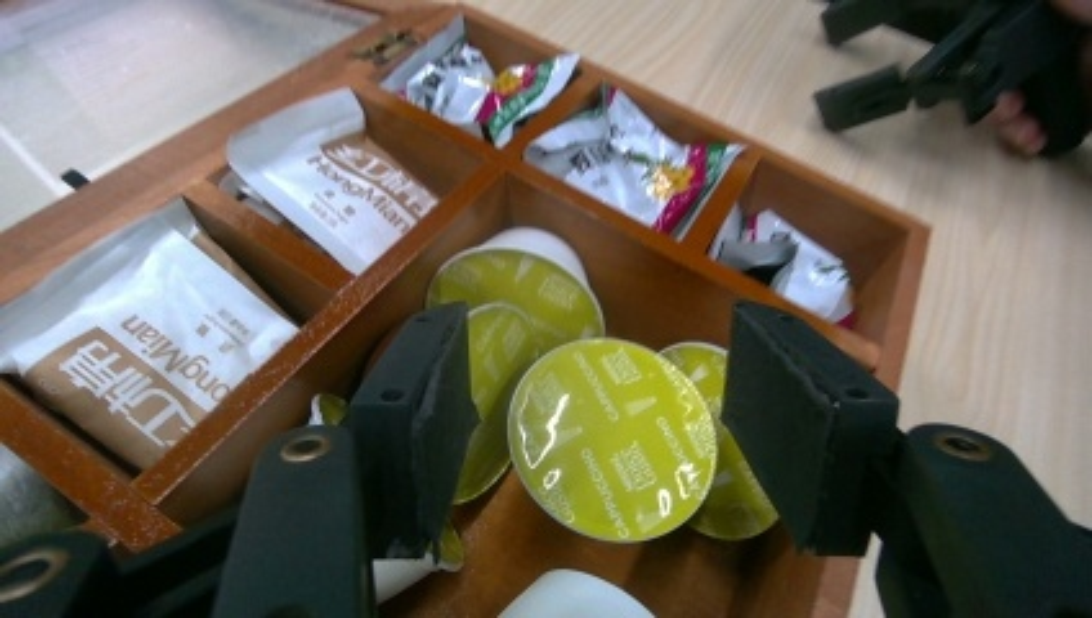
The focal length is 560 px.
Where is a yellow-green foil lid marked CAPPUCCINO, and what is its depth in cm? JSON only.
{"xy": [611, 433], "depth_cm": 13.9}
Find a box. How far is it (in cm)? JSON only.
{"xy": [668, 292], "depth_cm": 16.9}
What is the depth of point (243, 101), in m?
0.179
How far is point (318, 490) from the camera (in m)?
0.060
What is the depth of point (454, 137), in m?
0.177
